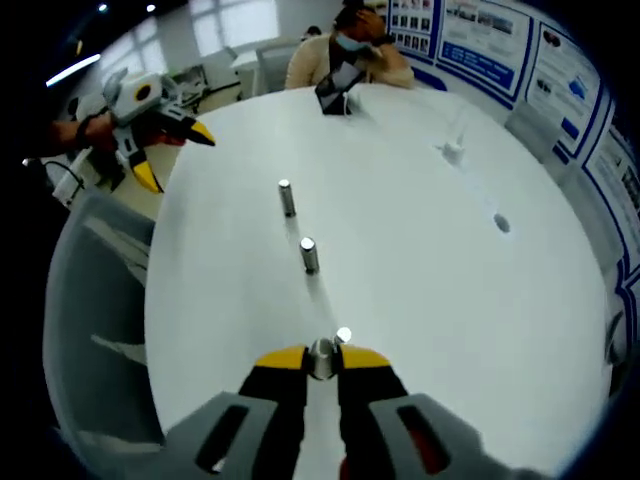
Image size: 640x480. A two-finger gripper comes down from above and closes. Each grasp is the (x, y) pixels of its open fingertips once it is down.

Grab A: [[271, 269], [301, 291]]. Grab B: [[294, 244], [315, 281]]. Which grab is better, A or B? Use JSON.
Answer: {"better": "B", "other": "misses"}

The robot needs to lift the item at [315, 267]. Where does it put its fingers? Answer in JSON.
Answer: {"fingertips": [[292, 262], [327, 256]]}

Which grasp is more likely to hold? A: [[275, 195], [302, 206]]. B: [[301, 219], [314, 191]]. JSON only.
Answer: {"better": "A", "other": "misses"}

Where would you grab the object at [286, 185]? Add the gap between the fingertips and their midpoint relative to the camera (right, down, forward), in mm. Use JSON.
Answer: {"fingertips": [[274, 204], [301, 198]], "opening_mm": 36, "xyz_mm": [-45, -59, 261]}

